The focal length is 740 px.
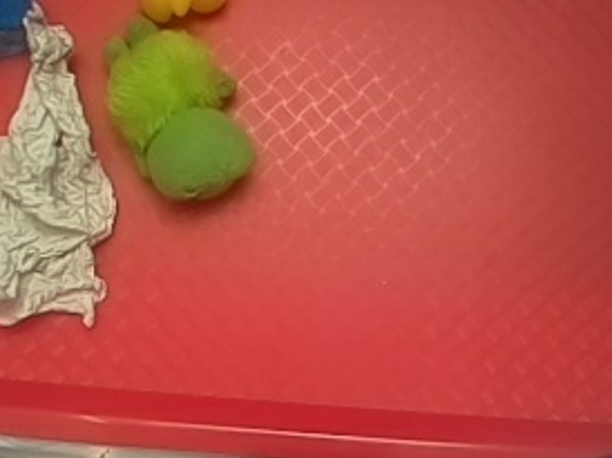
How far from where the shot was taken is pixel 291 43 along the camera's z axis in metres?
0.29

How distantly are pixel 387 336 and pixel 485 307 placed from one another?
39mm

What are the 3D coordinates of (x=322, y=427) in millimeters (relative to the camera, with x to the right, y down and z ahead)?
(6, 72, 267)

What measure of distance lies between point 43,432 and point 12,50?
146 millimetres

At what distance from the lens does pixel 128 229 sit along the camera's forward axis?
0.28 meters

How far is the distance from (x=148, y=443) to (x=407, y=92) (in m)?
0.16

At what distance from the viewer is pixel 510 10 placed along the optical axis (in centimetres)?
29.4

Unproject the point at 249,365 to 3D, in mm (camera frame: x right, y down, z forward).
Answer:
(-21, 51, 275)

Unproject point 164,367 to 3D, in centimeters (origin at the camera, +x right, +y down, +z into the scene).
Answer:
(-5.3, 5.2, 27.4)

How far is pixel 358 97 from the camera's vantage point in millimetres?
287

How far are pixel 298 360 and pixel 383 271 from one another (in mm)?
46

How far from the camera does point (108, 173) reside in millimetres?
279

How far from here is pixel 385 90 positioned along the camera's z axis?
288 millimetres

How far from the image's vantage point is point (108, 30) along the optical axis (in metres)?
0.29

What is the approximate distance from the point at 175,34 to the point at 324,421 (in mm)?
149

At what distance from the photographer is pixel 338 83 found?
0.29 metres

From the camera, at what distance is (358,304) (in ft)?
0.92

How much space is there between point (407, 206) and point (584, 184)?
2.71 inches
